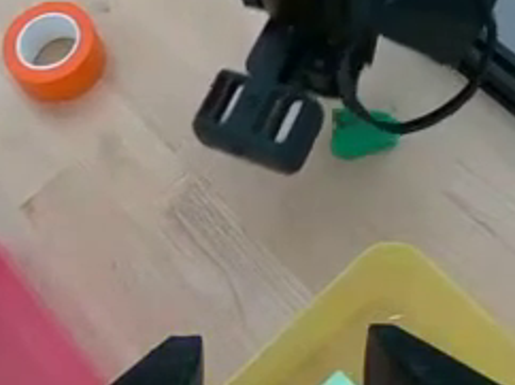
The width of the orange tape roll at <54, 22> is 2.3in.
